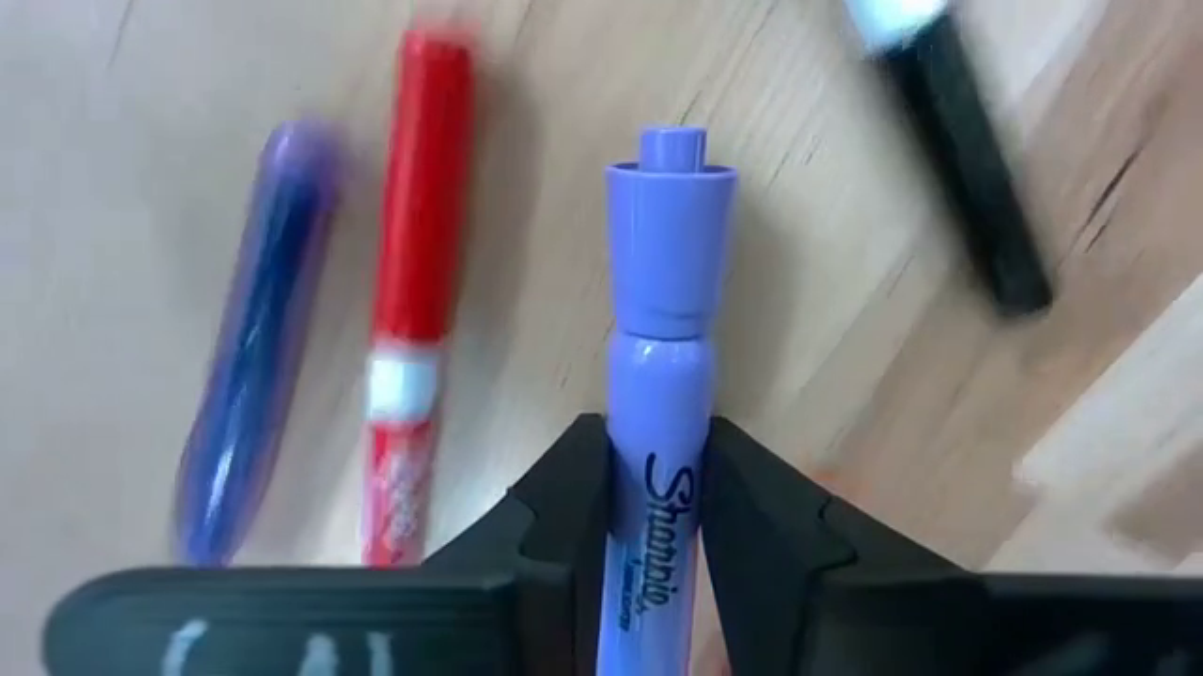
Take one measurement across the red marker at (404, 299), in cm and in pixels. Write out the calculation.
Actual size ≈ 1.2 cm
Edges: (376, 296), (452, 304)
Apparent size = √((452 − 376)² + (304 − 296)²) = 76 px
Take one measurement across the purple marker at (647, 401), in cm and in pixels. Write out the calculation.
Actual size ≈ 1.5 cm
Edges: (609, 401), (710, 403)
Apparent size = √((710 − 609)² + (403 − 401)²) = 101 px
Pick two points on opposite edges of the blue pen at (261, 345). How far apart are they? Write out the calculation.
Actual size ≈ 1.3 cm
Edges: (221, 335), (299, 356)
Apparent size = √((299 − 221)² + (356 − 335)²) = 81 px
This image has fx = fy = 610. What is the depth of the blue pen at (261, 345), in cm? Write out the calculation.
Distance from the camera = focal length × actual size ÷ apparent size = 610 × 1.3 ÷ 81 = 9.8 cm
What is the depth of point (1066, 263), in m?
0.097
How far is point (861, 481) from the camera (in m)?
0.112
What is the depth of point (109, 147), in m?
0.093
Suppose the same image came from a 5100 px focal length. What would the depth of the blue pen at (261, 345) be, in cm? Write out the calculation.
Distance from the camera = focal length × actual size ÷ apparent size = 5100 × 1.3 ÷ 81 = 81.9 cm
